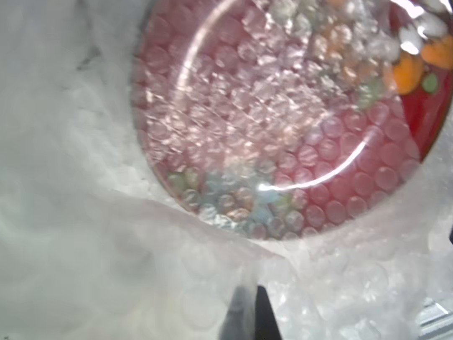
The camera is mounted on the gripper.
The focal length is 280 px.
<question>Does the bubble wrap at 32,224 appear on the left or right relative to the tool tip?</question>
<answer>Left, that's it.</answer>
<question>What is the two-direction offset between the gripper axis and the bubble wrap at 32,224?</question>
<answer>Move 131 mm to the left and 33 mm down.</answer>
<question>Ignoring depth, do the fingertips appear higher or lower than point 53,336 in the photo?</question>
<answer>In the photo, the fingertips appear higher than point 53,336.</answer>
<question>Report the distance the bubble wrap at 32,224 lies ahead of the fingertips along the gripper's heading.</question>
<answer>The bubble wrap at 32,224 is 71 mm ahead.</answer>
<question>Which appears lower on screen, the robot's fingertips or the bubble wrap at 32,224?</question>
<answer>The robot's fingertips are lower in the picture.</answer>
